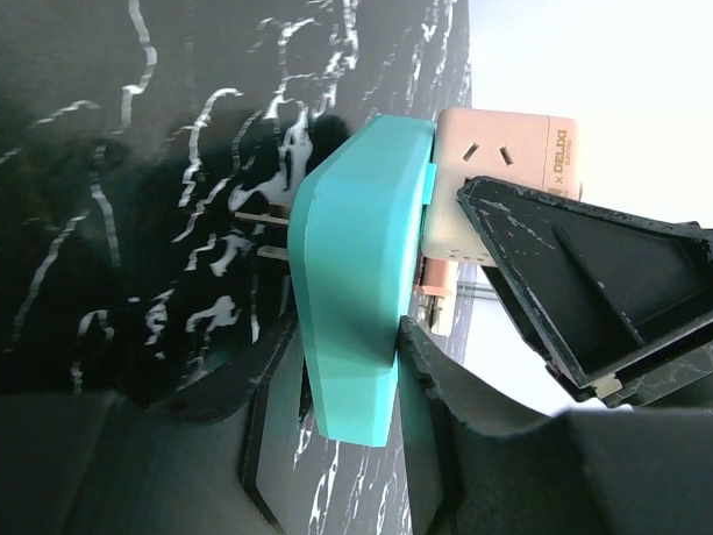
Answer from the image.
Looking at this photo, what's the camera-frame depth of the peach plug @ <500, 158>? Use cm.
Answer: 17 cm.
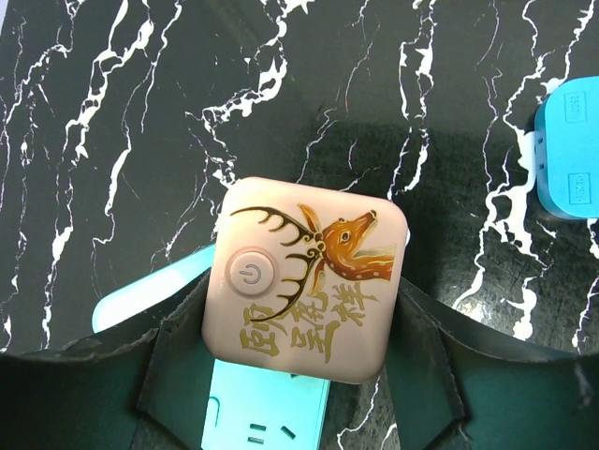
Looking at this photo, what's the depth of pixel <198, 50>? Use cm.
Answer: 24 cm.
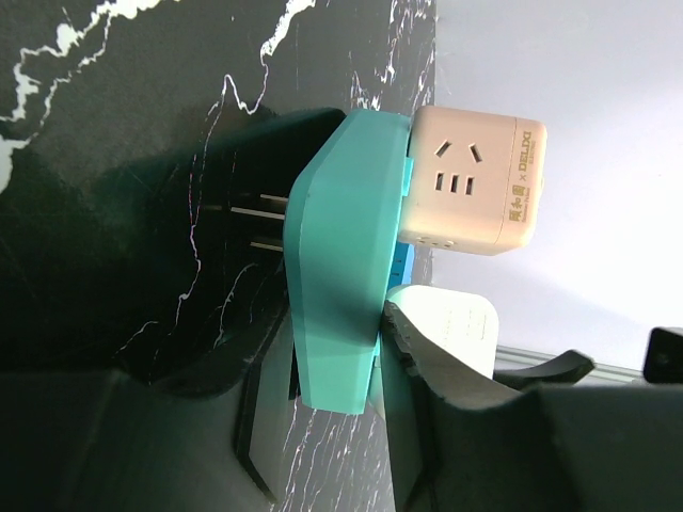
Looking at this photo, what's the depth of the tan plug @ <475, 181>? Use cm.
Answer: 17 cm.
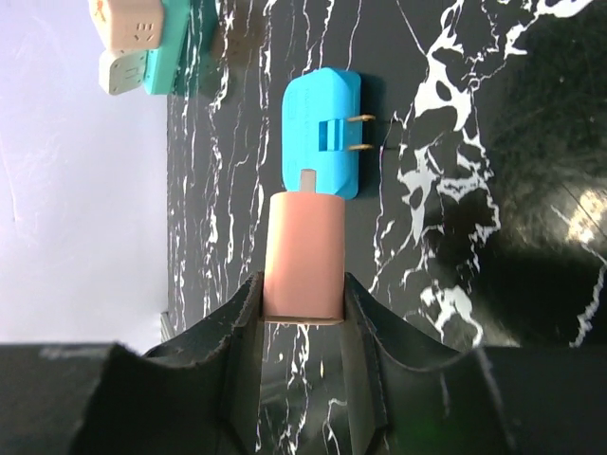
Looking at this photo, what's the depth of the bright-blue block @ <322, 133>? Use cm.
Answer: 18 cm.
